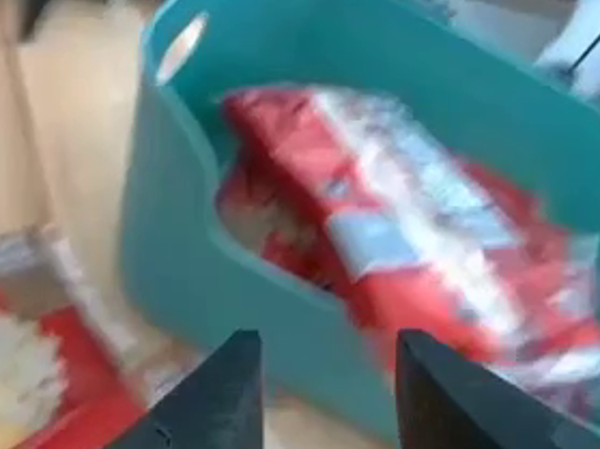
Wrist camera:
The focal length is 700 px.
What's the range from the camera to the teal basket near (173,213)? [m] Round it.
0.25 meters.
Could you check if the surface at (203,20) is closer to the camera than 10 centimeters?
No.
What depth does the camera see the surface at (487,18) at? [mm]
3191 millimeters.
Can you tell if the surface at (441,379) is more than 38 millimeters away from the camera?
Yes.
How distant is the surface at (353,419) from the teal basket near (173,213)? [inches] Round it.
5 inches.
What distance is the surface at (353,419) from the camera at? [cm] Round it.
30 centimeters.
